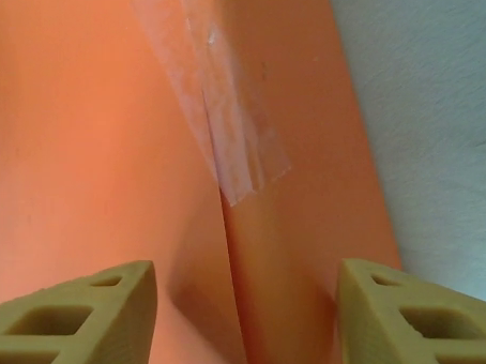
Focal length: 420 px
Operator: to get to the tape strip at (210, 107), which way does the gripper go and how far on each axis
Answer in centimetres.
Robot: left by 0.9 / up by 3.3 / forward by 1.9
